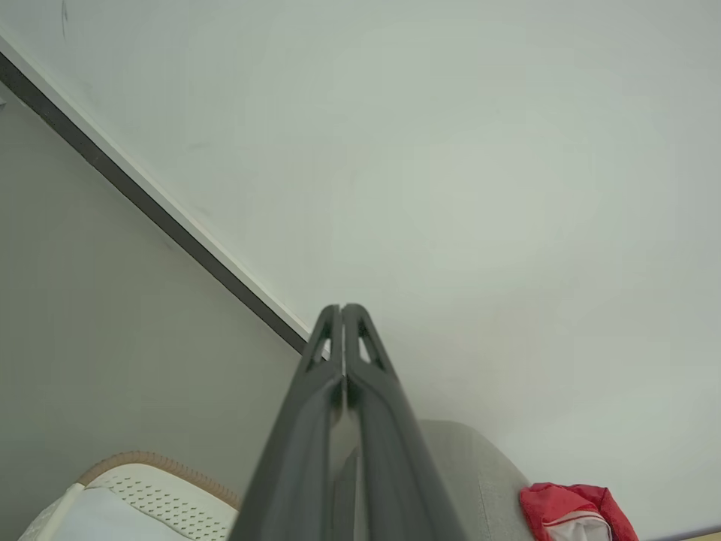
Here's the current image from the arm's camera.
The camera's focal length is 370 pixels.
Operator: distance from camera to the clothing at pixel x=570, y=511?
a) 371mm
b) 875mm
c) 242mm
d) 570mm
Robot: d
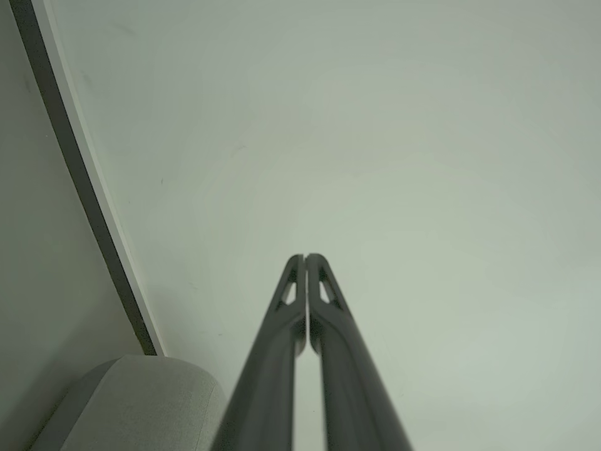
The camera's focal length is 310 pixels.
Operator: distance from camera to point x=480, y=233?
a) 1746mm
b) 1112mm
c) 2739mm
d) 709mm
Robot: d
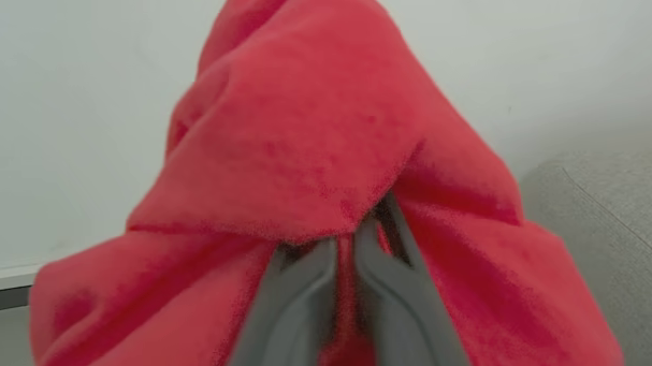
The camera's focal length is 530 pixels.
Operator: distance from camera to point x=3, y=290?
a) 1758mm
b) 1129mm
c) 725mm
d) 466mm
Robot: c
